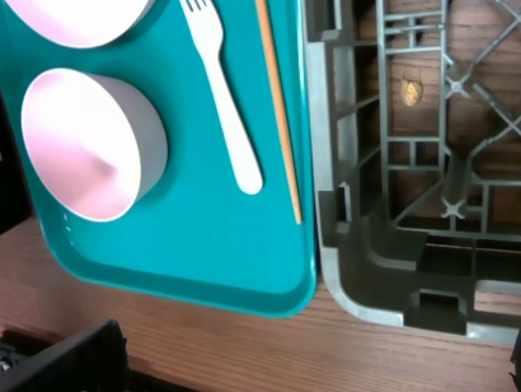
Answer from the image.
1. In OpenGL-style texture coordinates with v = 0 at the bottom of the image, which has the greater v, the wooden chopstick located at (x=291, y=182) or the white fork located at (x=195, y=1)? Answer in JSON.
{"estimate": "the white fork"}
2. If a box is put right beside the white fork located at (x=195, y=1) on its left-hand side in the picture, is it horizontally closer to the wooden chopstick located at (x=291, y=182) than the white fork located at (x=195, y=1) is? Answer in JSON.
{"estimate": "no"}
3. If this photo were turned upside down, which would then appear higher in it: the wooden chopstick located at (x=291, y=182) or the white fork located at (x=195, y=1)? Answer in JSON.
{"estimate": "the wooden chopstick"}
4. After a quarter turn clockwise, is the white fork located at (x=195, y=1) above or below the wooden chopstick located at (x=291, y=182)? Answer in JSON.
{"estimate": "above"}
